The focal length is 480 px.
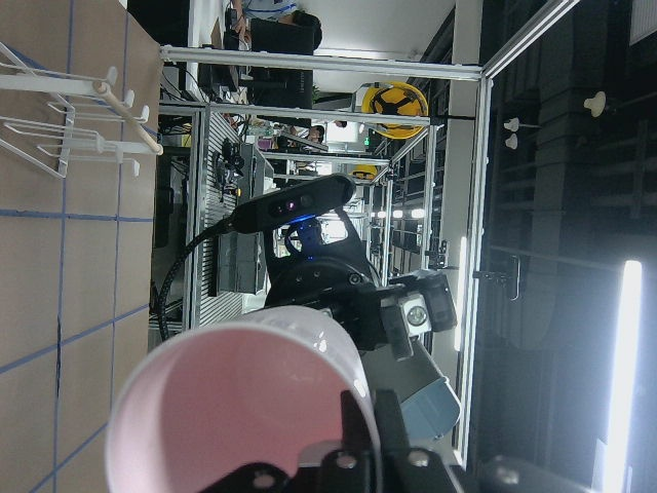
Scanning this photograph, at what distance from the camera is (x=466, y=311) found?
1507mm

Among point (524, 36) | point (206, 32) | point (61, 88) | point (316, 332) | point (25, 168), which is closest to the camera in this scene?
point (316, 332)

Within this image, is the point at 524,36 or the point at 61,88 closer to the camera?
the point at 61,88

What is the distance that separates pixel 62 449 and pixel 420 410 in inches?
32.07

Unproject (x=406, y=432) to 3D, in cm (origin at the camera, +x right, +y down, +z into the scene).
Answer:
(2.0, 5.0, 12.9)

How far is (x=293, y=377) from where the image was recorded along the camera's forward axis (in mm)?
206

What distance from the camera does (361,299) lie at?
9.68 inches

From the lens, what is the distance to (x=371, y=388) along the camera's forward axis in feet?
1.431

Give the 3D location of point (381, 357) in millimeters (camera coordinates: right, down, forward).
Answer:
(46, 101, 439)

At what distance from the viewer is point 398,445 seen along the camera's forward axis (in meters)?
0.121

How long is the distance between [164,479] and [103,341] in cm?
103.6

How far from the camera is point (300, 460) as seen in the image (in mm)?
123

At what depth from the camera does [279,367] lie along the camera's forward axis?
205 mm

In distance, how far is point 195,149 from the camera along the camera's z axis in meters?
1.993

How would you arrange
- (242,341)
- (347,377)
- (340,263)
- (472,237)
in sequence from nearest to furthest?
(347,377) → (242,341) → (340,263) → (472,237)

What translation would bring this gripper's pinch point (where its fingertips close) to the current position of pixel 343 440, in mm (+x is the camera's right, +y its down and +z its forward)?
(-9, -5, -31)

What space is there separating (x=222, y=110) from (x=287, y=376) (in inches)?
77.42

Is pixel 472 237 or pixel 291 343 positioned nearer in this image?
pixel 291 343

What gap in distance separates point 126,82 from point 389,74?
0.696m

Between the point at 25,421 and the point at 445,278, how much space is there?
0.843 m

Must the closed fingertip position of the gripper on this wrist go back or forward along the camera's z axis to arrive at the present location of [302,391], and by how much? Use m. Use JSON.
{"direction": "forward", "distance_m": 0.046}

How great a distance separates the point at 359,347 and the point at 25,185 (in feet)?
2.381

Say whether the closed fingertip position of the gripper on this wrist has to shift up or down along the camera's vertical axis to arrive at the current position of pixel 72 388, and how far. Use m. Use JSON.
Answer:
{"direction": "down", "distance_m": 0.223}

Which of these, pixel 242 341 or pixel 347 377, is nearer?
pixel 347 377

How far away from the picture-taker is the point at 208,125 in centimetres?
201.8

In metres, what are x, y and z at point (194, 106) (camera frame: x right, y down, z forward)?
(-0.568, -0.591, 1.978)

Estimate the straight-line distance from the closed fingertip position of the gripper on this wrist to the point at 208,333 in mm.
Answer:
62
